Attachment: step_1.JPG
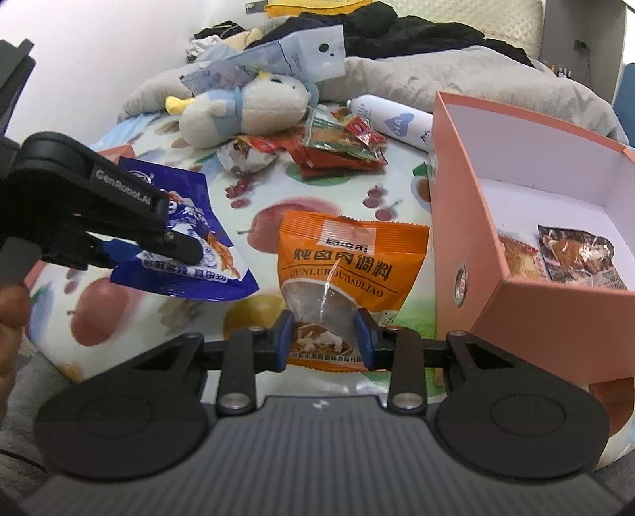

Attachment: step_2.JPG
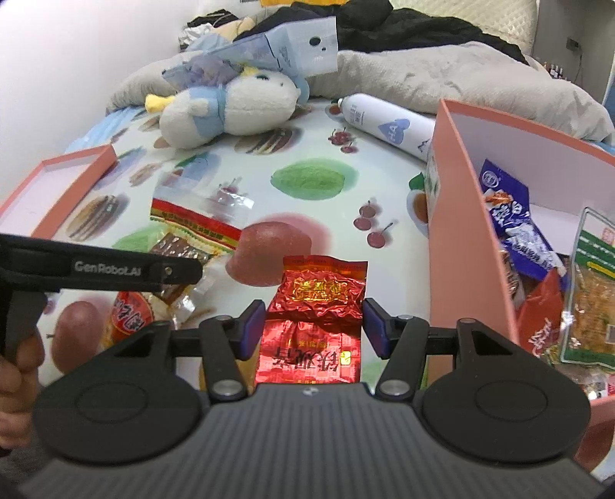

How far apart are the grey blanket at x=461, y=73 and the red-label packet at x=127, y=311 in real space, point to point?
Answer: Approx. 67.8 cm
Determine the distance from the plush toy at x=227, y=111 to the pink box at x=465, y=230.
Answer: Approx. 36.5 cm
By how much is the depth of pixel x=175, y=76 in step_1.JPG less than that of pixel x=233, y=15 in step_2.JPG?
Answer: 87.6 cm
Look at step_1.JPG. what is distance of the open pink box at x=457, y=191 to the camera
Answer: Approx. 19.1 cm
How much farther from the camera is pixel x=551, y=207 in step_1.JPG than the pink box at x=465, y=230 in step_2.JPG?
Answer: 16.1 cm
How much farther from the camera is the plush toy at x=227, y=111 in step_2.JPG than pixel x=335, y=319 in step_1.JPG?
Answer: 24.2 cm
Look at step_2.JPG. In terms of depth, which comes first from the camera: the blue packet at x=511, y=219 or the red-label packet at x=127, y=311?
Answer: The red-label packet
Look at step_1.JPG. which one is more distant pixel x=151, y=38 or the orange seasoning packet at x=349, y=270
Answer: Pixel x=151, y=38
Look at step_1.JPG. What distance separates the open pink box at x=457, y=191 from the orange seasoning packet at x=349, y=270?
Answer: Approx. 10.4 cm
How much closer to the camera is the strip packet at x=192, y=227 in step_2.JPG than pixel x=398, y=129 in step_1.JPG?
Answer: 21.1 cm
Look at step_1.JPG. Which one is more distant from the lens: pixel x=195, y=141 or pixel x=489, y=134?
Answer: Pixel x=195, y=141
